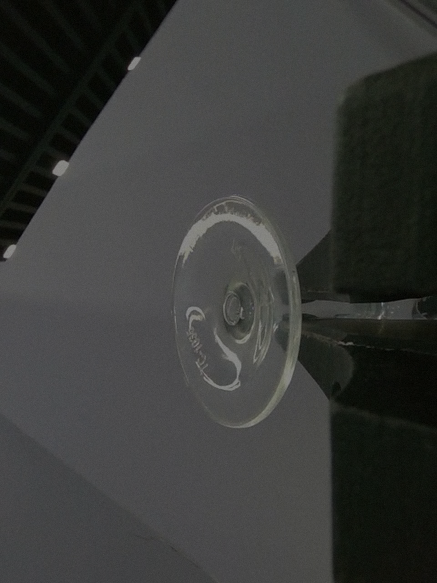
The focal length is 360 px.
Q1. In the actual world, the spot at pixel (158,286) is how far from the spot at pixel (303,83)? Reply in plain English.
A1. About 425 mm.

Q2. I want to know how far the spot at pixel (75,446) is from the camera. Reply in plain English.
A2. 699 mm, roughly.

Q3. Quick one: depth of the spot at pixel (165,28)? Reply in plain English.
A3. The camera is 597 mm from the spot at pixel (165,28).

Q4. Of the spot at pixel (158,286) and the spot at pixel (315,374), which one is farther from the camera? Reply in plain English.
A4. I'd go with the spot at pixel (158,286).

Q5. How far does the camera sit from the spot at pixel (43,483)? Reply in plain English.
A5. Looks like 647 mm.

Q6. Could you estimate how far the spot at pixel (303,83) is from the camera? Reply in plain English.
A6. 591 mm from the camera.

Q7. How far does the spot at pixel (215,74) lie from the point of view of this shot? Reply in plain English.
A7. I'd say 597 mm.

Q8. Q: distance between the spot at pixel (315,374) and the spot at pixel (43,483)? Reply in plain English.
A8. I'd say 740 mm.

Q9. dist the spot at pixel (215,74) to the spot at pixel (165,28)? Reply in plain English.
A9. Approximately 115 mm.

